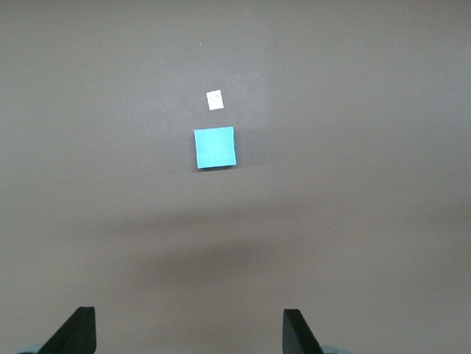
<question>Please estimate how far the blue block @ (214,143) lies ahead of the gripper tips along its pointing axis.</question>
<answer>approximately 15 in</answer>
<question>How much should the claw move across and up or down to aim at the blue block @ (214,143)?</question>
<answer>right: 1 in; up: 5 in</answer>
